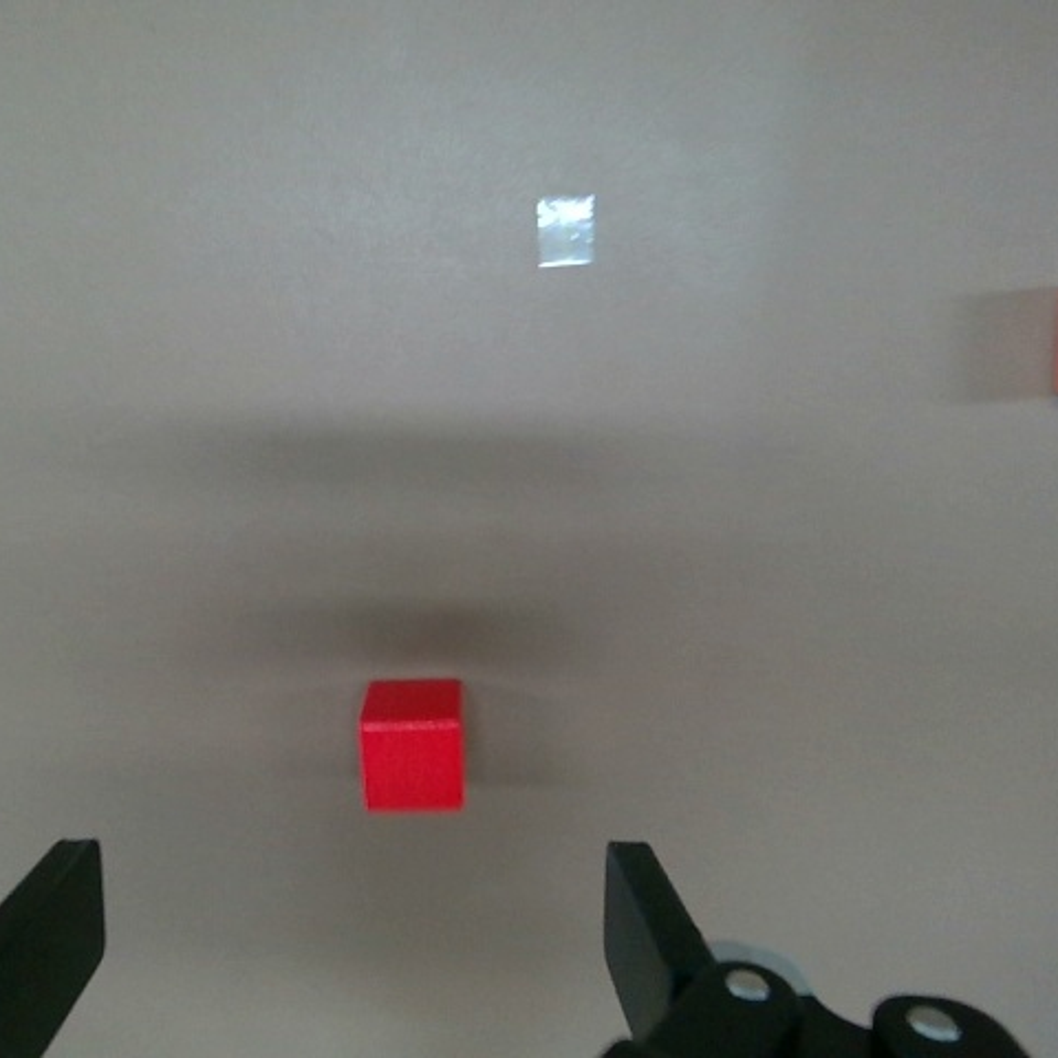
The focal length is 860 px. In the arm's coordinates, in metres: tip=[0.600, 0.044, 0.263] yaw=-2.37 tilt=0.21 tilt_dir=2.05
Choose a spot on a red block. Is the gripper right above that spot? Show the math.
Red block: at (415, 746)
Where the gripper would land: (421, 509)
Gap right in the image ≈ -0.002 m
Gap up in the image ≈ -0.103 m
Image right, in the arm's axes = (cos(yaw), sin(yaw)) = (cos(-2.37), sin(-2.37)) = (-0.717, -0.697)
Image up, in the arm's axes = (-sin(yaw), cos(yaw)) = (0.697, -0.717)
Move = gap right · image right + gap up · image up = -0.002 · (-0.717, -0.697) + (-0.103) · (0.697, -0.717) = (-0.070, 0.075) m
Goal = tip + move = (0.600, 0.044) + (-0.070, 0.075) = (0.530, 0.119) m
Distance to move = √((-0.070)² + 0.075²) = 0.103 m
Lined up (within 0.02 m)? 0.103 ≥ 0.02, so no
